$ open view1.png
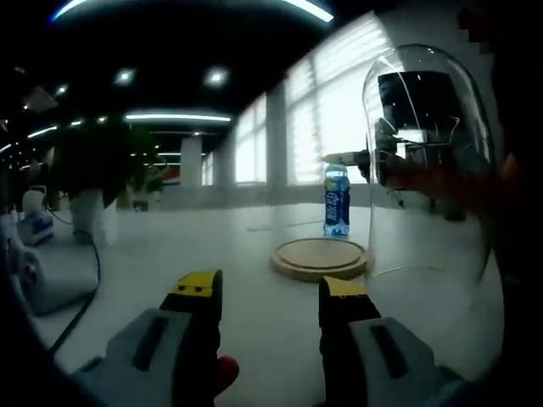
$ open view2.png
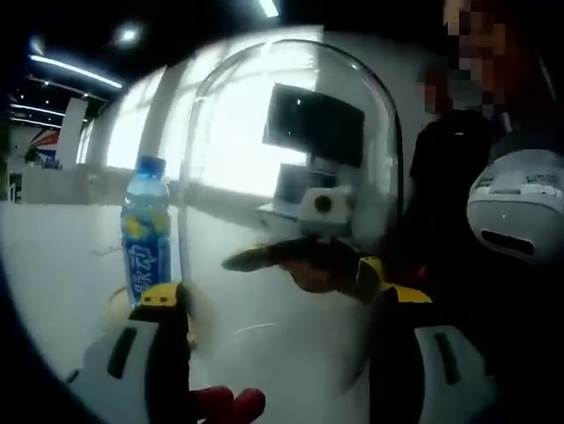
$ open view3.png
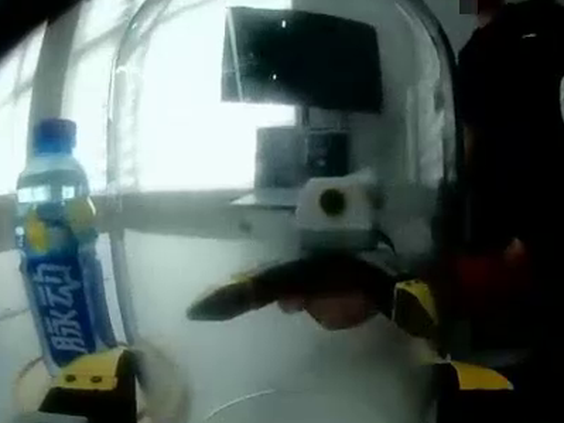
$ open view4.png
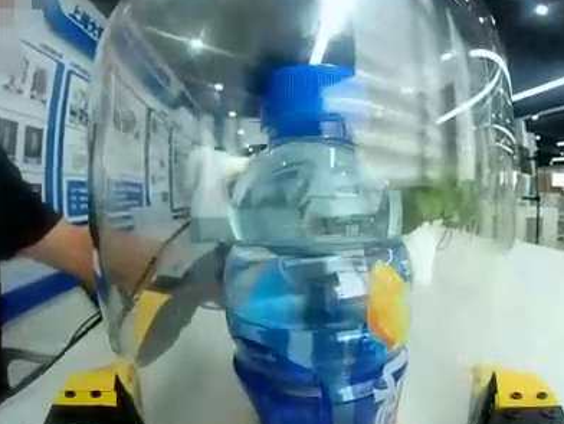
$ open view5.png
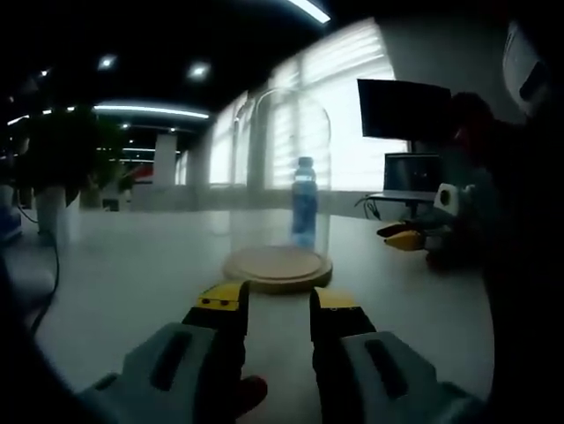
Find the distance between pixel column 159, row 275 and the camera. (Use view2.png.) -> about 0.6 feet
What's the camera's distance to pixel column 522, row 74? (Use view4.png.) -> about 8.8 feet
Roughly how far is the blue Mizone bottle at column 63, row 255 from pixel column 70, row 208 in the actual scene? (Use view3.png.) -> about 0.1 feet
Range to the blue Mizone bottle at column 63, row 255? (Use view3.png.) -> about 0.5 feet
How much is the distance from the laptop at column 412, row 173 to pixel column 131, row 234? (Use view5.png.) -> about 4.3 feet
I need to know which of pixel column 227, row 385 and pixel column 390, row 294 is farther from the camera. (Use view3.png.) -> pixel column 227, row 385
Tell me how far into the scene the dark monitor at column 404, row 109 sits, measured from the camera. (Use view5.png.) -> about 2.6 feet
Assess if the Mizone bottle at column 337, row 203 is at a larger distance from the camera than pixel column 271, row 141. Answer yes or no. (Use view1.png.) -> no
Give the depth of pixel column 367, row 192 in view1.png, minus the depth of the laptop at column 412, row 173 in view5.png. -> 1.6 feet
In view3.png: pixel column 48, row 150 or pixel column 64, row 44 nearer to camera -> pixel column 48, row 150
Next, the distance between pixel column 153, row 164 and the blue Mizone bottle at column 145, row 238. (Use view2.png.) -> about 0.3 feet
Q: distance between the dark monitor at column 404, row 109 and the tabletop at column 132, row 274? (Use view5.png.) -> about 4.1 feet
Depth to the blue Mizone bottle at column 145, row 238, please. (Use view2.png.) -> about 0.5 feet
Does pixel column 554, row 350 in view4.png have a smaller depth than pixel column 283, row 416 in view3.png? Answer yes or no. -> no
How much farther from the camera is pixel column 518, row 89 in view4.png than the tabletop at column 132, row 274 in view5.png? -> 9.2 feet
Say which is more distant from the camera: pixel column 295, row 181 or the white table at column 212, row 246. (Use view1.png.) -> pixel column 295, row 181
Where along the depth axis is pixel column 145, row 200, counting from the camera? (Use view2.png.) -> about 0.5 feet
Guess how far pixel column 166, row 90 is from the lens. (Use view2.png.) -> about 6.6 feet
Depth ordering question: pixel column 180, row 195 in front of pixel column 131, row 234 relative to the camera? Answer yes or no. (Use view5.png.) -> no
